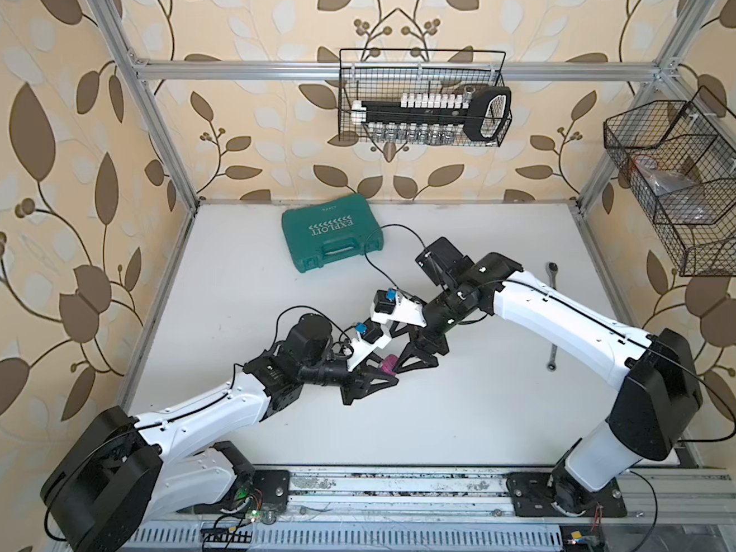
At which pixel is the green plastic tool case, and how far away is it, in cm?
(326, 232), 109.6 cm
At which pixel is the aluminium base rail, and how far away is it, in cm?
(705, 510), 73.6 cm
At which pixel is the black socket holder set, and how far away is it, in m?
(417, 119), 0.882 m
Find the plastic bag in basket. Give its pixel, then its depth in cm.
(680, 198), 71.1 cm
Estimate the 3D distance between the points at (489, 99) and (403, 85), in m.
0.218
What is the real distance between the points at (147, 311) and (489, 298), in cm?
88.1
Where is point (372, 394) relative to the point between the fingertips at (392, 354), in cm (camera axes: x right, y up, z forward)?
-3.6, -6.4, -2.2
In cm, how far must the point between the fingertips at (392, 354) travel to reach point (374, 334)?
10.2
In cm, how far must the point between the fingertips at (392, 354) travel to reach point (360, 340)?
10.4
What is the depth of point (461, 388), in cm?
87.0
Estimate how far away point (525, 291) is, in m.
0.549
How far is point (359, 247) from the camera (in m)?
1.081
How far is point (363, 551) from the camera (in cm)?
69.2
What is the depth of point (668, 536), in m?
0.703
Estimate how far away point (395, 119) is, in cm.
86.4
